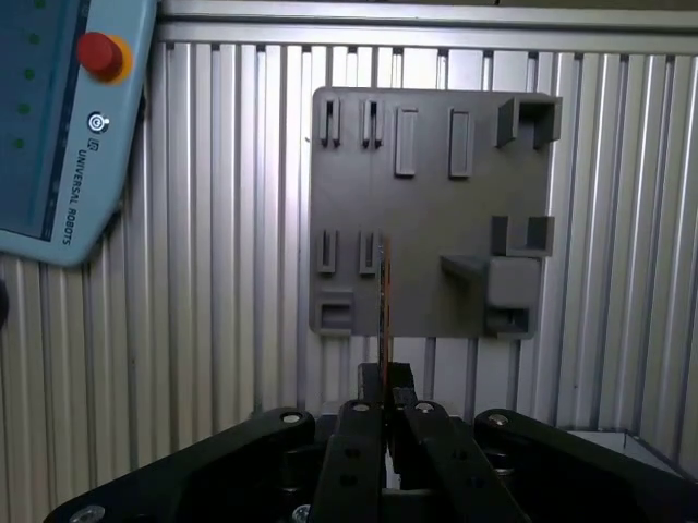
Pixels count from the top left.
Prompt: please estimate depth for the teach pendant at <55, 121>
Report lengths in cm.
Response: 34.7

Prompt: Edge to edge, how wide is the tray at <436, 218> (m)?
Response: 0.202

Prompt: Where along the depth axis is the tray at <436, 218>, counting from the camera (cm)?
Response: 37.9

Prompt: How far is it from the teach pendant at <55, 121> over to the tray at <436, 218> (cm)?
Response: 32.7

